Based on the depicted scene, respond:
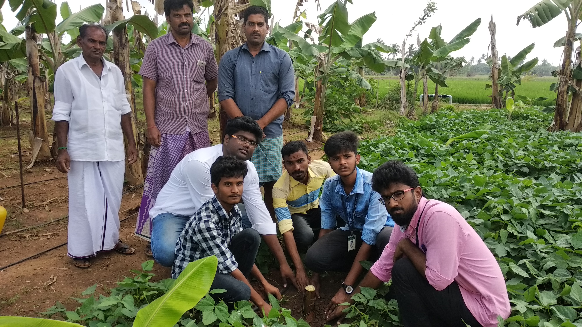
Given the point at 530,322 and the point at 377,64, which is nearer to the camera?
the point at 530,322

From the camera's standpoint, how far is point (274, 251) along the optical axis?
2.85 m

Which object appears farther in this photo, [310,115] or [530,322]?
[310,115]

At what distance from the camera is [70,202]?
10.7 ft

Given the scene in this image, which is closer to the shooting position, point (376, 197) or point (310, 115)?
point (376, 197)

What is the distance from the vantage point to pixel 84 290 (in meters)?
2.93

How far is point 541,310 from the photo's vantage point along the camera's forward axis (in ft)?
6.79

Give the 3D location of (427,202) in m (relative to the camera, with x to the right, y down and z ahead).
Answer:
(0.70, 0.20, 2.10)

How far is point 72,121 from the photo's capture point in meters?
3.17

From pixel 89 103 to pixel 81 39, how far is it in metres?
0.49

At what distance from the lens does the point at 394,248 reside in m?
2.40

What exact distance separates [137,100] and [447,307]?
14.0 m

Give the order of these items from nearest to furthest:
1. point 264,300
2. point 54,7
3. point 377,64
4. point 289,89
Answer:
point 264,300 < point 289,89 < point 54,7 < point 377,64

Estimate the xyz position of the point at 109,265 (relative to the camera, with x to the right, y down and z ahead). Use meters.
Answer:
(-1.49, 0.84, 3.35)

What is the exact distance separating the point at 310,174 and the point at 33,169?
4.89 meters

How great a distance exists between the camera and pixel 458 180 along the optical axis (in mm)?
3404

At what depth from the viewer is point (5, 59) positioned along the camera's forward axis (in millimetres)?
5523

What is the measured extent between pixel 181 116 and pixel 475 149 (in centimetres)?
358

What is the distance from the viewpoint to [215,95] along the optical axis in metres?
12.4

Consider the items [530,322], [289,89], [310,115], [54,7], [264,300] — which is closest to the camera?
[530,322]

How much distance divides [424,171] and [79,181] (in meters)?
2.97

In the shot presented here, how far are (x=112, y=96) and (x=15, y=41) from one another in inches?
133

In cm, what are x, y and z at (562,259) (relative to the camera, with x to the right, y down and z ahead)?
(154, 55, 231)
